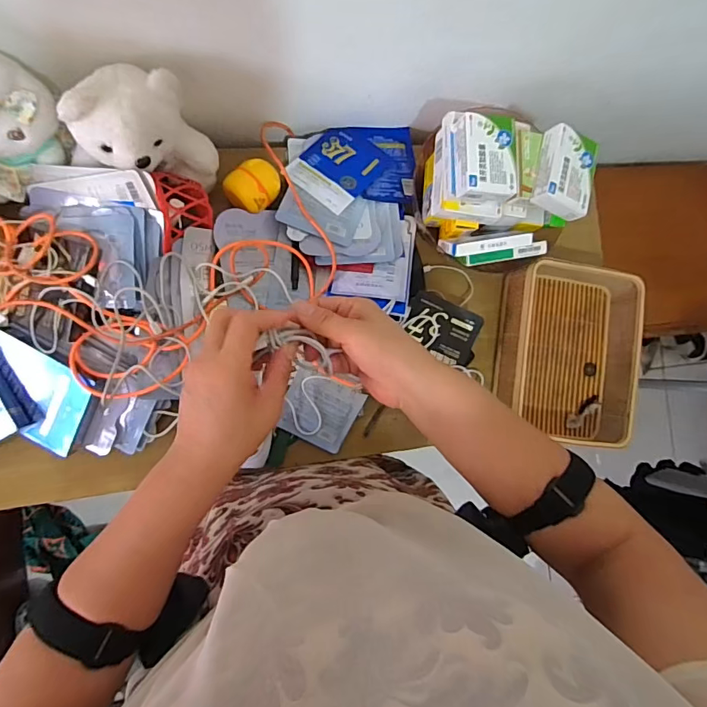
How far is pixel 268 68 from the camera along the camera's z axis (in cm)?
59.3

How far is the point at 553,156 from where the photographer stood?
61.2 centimetres

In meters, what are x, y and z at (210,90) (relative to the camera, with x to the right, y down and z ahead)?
(-0.193, -0.354, 0.632)

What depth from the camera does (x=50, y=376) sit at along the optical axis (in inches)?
37.04

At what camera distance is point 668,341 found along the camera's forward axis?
1.503 m

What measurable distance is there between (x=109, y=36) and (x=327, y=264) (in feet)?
1.180

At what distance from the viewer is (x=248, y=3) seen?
49.8 cm

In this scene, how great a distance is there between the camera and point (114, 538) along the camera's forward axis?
1.070 feet

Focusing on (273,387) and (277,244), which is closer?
(273,387)

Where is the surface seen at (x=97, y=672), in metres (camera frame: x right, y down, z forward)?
(-0.168, 0.209, 0.308)

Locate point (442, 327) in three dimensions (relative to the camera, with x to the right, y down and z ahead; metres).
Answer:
(0.138, -0.041, 0.727)

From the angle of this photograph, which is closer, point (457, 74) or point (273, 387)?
point (273, 387)

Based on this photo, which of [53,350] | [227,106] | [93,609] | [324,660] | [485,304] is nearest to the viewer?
[324,660]

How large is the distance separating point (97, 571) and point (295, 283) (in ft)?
1.495

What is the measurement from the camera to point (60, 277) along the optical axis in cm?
58.1

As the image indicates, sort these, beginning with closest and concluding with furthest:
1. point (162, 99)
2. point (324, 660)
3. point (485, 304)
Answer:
point (324, 660)
point (162, 99)
point (485, 304)

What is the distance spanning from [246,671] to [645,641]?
0.774ft

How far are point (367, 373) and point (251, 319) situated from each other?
0.097 m

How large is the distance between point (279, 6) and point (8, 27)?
0.289 m

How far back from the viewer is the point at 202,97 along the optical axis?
64.6cm

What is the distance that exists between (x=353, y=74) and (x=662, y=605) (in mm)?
653

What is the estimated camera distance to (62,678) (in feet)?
0.968

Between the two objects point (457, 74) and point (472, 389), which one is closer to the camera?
point (472, 389)
